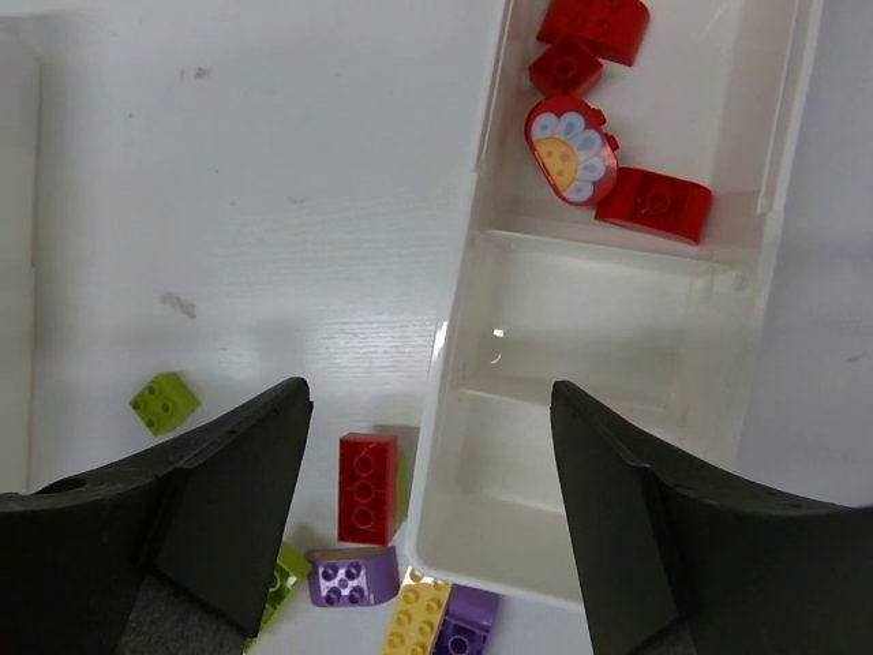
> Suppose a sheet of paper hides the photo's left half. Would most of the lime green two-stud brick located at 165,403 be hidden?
Yes
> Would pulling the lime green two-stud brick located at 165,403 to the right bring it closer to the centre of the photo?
Yes
